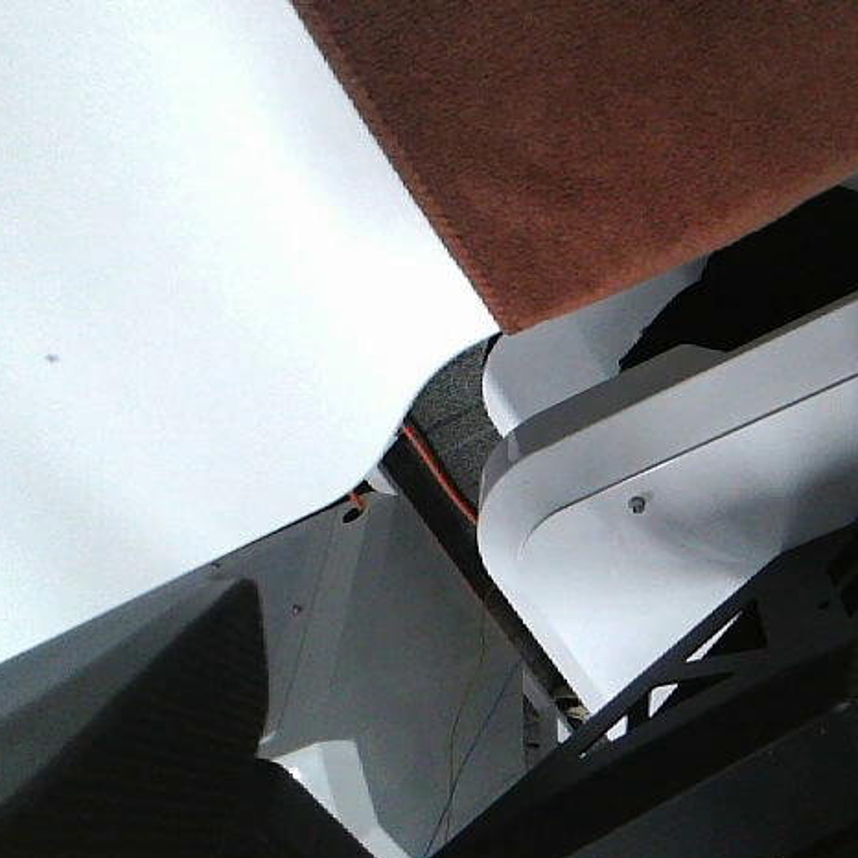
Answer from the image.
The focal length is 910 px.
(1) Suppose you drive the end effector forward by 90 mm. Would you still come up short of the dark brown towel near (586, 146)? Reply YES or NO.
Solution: YES.
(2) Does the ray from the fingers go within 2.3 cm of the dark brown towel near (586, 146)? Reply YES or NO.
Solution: NO.
